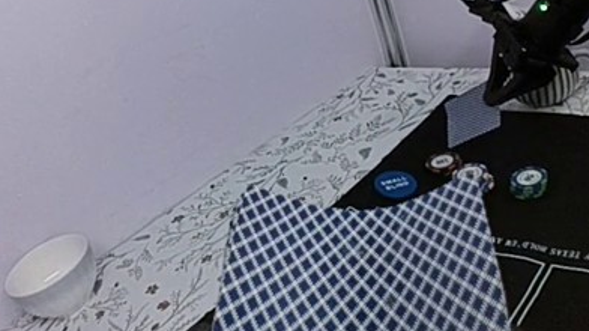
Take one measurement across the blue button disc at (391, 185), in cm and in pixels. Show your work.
Physical span ≈ 4.8 cm
Endpoints: (374, 185), (416, 185)
Span in pixels = 416 - 374 = 42 px
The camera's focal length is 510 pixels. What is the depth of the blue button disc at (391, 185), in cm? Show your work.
Depth = focal length * physical span / span in pixels = 510 * 4.8 / 42 = 58.3 cm
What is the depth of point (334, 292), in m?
0.10
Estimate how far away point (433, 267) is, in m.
0.10
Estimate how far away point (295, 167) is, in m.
0.70
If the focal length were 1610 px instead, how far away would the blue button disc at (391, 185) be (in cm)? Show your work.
Depth = focal length * physical span / span in pixels = 1610 * 4.8 / 42 = 184.0 cm
